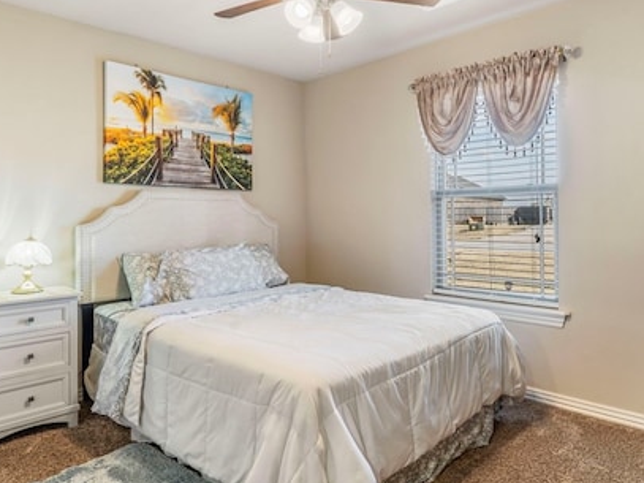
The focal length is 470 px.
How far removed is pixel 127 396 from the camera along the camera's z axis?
2437 millimetres

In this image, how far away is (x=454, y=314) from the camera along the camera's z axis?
2571 mm

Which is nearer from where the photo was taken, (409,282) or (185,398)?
(185,398)

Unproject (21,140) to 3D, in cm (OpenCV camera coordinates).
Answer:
(-185, -63, 292)

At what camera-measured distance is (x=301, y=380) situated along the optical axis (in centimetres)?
170

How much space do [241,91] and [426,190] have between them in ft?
5.85

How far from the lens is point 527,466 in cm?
230

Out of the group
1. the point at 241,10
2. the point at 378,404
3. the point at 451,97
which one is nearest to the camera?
the point at 378,404

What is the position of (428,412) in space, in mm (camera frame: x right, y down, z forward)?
(453, 719, 2057)

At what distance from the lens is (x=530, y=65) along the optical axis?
2.87 meters

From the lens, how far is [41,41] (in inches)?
117

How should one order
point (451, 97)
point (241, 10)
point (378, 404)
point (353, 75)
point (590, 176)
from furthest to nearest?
point (353, 75), point (451, 97), point (590, 176), point (241, 10), point (378, 404)

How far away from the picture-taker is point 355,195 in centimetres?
407

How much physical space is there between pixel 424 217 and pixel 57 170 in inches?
101

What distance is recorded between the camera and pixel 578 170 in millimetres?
2818

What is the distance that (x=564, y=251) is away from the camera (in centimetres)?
292

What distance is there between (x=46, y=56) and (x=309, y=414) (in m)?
2.81

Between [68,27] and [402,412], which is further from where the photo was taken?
[68,27]

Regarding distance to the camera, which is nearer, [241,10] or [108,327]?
[241,10]

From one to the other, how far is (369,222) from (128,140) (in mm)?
1959

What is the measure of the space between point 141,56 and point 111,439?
2.53 metres

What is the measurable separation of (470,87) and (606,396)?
6.89 ft

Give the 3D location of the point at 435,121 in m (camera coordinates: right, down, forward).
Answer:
(0.83, -0.88, 3.37)
